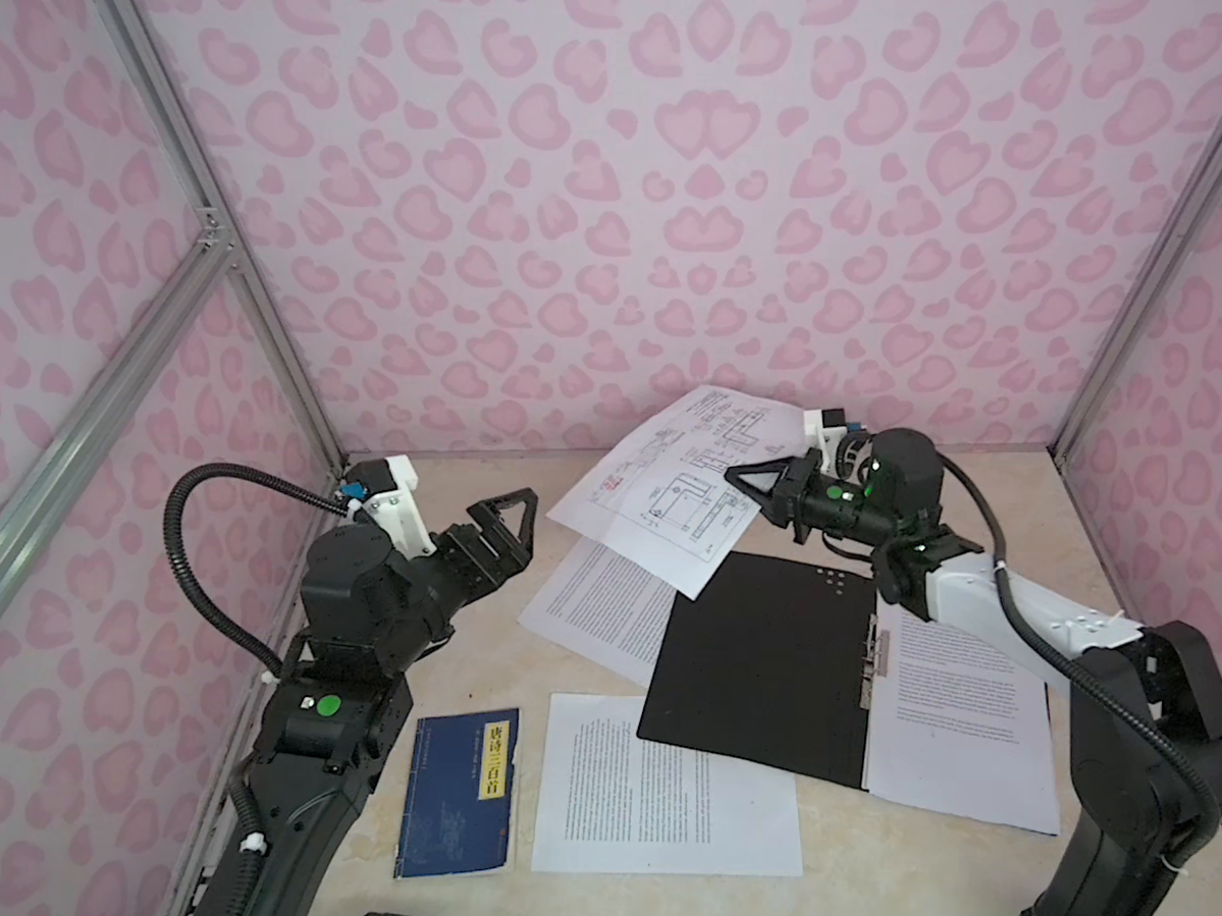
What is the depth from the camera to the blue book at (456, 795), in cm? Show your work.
True size ~ 18.4 cm
Edge pixels: (449, 877), (464, 713)
Apparent size = sqrt((464 - 449)**2 + (877 - 713)**2) = 165 px
Focal length ~ 760 px
Depth = focal length * true size / apparent size = 760 * 18.4 / 165 = 84.8 cm
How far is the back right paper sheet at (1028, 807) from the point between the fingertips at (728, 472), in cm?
51.4
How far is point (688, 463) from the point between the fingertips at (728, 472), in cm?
5.3
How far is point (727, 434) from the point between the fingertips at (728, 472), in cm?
7.6
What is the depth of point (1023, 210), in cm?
96.1
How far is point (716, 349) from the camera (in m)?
1.13
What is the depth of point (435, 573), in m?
0.62
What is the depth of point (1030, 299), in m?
1.06
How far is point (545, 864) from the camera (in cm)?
84.4
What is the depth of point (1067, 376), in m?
1.16
